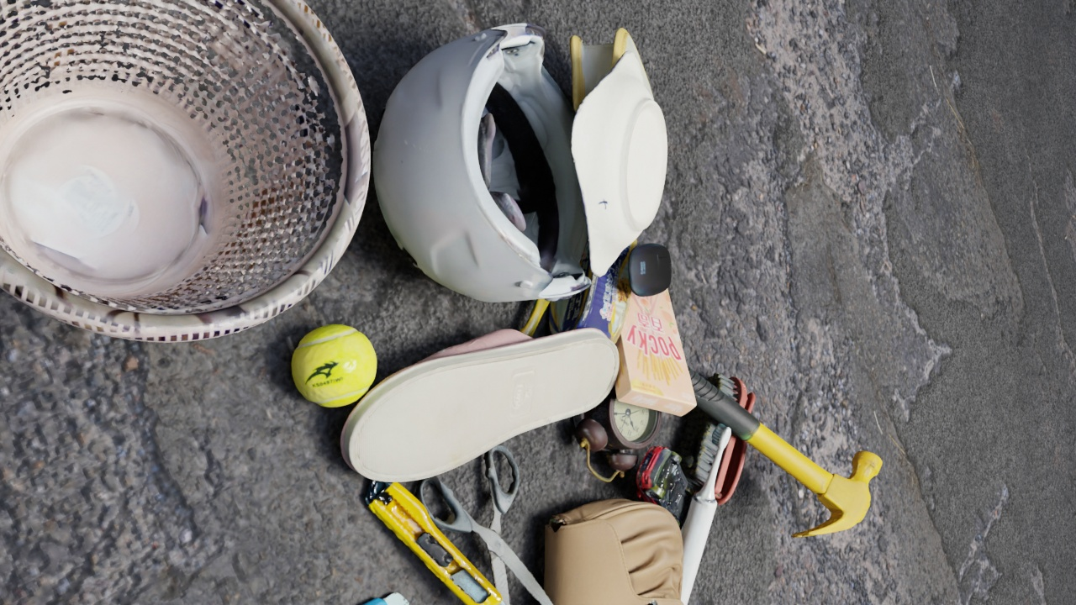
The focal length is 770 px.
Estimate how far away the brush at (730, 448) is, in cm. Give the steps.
Edge pixels: (740, 378), (717, 504)
Actual size across the line of sight: about 14.5 cm
Size in pixels = sqrt((740 - 717)^2 + (504 - 378)^2) = 128 px
Distance from the camera = focal length * actual size / size in pixels = 770 * 14.5 / 128 = 87.2 cm
